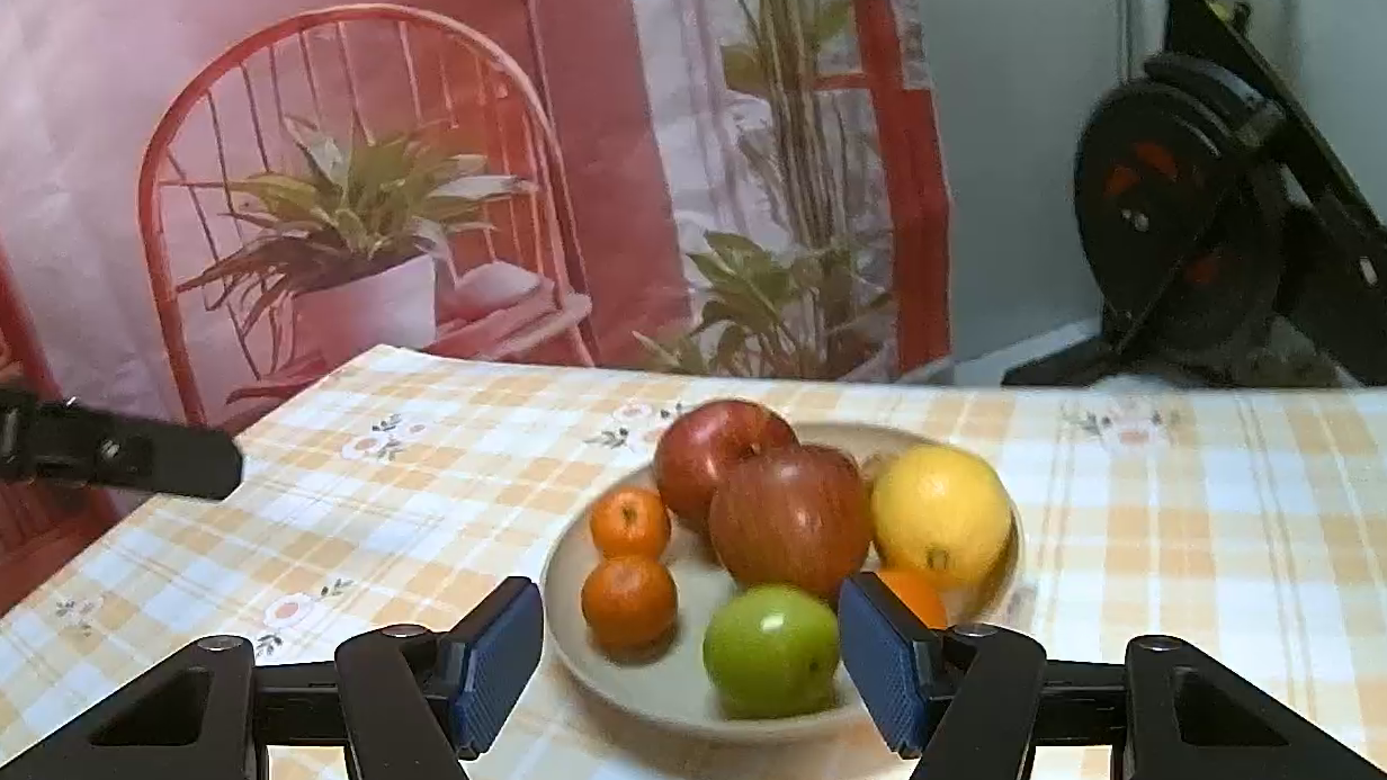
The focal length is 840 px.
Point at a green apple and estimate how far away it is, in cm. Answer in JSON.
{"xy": [770, 640], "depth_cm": 26.6}
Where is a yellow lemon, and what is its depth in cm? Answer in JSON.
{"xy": [939, 499], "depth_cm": 30.0}
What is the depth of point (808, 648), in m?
0.265
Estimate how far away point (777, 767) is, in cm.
26.6
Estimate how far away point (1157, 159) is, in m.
1.145
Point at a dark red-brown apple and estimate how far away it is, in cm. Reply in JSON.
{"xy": [714, 438], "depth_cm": 35.9}
